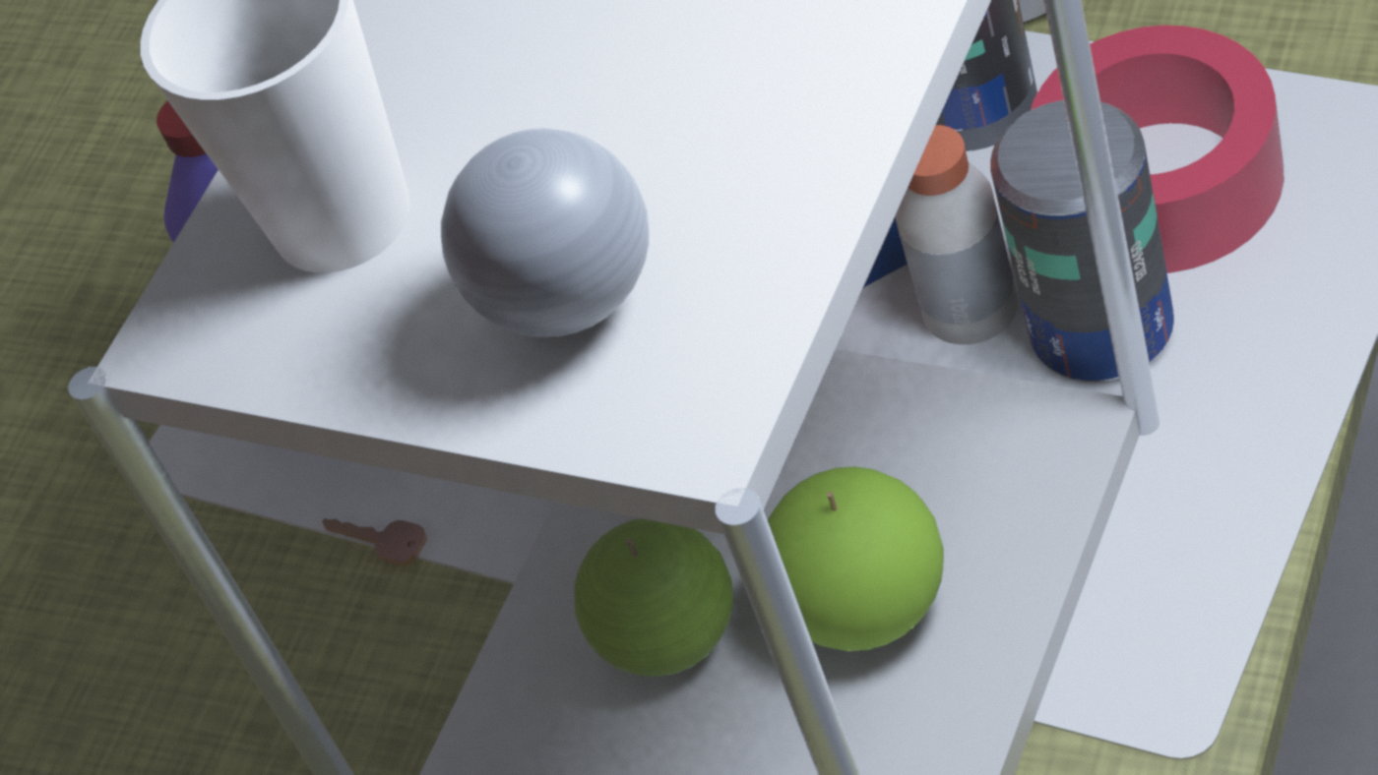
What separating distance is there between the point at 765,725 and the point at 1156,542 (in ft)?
0.613

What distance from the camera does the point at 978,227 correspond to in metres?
1.296

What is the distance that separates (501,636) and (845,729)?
167 mm

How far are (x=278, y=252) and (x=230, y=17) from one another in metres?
0.085

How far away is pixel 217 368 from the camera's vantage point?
98.2cm

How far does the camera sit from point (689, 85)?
1.013 meters

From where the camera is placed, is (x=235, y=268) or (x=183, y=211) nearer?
(x=235, y=268)

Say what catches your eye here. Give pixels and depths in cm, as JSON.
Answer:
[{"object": "key", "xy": [386, 540], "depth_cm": 135.4}, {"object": "cup", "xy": [288, 125], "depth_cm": 93.2}]

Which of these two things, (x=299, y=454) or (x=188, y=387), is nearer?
(x=188, y=387)

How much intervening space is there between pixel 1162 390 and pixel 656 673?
266 mm

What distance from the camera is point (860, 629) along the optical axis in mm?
1197

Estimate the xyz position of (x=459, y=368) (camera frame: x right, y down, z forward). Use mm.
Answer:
(-75, -6, 956)

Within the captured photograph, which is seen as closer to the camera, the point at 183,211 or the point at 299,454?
the point at 183,211

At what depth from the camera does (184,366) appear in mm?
986

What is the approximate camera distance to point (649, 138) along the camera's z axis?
100.1 cm

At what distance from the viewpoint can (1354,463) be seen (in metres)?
2.389

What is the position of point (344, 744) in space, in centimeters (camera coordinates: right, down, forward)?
(-15.2, 15.7, 129.5)

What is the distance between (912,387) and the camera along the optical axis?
4.328 feet
